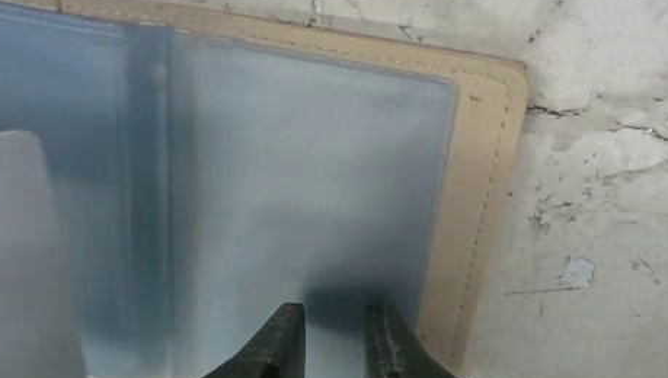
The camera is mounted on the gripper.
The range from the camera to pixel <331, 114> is 0.136 metres.
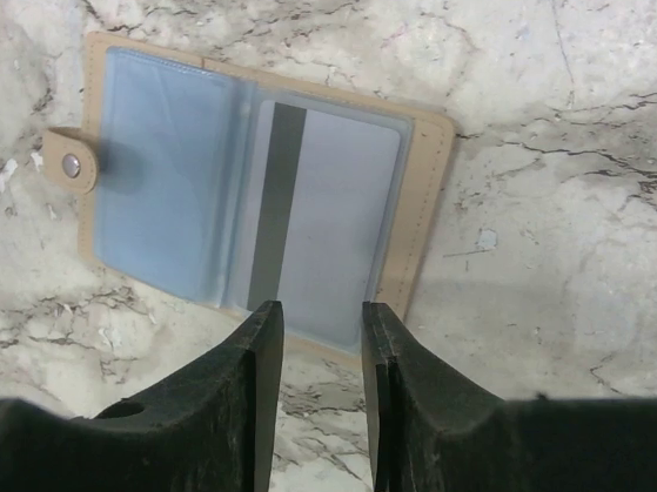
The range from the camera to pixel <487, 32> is 0.162 metres.
